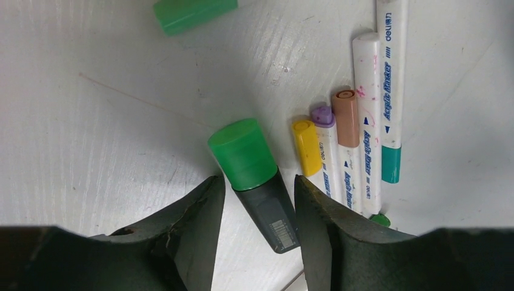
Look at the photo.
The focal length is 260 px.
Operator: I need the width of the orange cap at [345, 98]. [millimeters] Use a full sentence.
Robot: The physical width of the orange cap at [345, 98] comes out to 11 mm.
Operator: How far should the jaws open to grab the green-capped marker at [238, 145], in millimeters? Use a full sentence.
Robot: The real-world width of the green-capped marker at [238, 145] is close to 25 mm.
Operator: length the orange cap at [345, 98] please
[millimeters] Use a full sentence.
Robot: Based on the photo, the length of the orange cap at [345, 98] is estimated at 32 mm.
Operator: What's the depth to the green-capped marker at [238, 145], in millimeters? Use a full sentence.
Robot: Along the camera's viewing axis, the green-capped marker at [238, 145] is 123 mm out.
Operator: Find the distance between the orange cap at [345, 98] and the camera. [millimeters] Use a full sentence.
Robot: As far as I can tell, the orange cap at [345, 98] is 132 mm from the camera.
